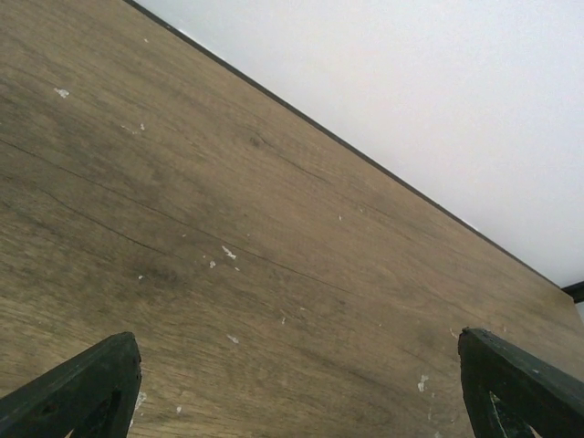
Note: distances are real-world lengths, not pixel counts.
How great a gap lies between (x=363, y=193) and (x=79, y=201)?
12.74 inches

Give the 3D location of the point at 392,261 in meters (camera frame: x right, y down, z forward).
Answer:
(0.116, 0.047, 0.429)

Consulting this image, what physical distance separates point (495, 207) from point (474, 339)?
60.5 cm

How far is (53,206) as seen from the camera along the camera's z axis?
0.24m

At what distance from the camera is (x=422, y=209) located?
536mm

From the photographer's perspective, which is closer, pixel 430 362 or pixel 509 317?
pixel 430 362

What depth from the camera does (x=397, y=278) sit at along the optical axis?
0.42 m

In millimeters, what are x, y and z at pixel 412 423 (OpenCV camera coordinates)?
(107, 184, 323)

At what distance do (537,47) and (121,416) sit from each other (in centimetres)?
51.5

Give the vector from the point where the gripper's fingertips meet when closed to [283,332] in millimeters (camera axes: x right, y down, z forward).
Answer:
(-11, 56, 198)

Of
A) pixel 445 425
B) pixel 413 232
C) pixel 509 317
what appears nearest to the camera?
pixel 445 425

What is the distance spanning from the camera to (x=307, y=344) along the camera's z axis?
0.30 meters

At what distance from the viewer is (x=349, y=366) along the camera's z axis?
31.5 cm

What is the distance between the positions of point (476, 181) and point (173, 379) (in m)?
0.53

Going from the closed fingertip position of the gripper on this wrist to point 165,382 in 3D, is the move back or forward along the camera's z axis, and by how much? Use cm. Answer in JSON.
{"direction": "forward", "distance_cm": 13.0}

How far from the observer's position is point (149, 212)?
27.7 cm

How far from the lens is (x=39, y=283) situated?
212mm

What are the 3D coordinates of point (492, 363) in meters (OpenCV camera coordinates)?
(0.042, 0.030, 0.076)

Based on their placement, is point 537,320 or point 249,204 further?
point 537,320

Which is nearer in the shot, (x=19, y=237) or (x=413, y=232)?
(x=19, y=237)

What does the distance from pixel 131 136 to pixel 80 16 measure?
14.2cm

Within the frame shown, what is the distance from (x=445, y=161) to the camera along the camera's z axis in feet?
1.79

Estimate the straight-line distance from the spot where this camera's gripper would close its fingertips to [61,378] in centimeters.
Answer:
5.3

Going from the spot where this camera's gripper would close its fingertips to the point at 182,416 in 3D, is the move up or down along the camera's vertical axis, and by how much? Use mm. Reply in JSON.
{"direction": "down", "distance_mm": 86}

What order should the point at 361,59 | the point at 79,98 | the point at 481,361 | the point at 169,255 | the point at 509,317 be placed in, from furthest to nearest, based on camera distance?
the point at 509,317, the point at 361,59, the point at 79,98, the point at 169,255, the point at 481,361

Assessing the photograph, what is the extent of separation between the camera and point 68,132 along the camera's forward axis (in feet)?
0.89

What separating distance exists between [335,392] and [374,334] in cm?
8.0
